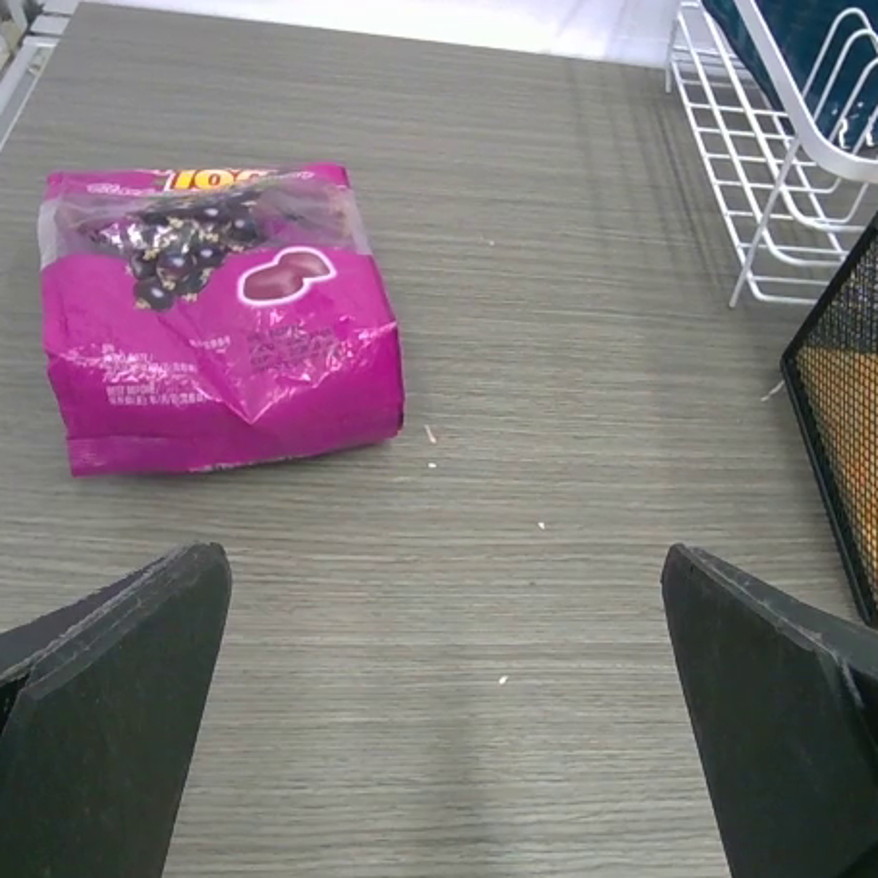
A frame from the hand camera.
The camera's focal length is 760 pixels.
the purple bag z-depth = 28.3 cm
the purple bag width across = 12.0 cm
